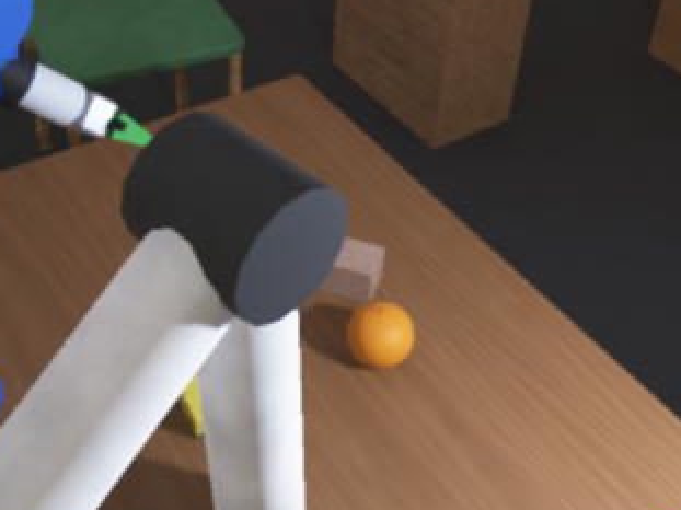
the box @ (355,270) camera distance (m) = 1.38
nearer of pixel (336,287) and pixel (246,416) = pixel (246,416)
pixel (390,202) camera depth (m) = 1.56
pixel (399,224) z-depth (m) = 1.53
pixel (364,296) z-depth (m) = 1.41
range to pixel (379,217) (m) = 1.54
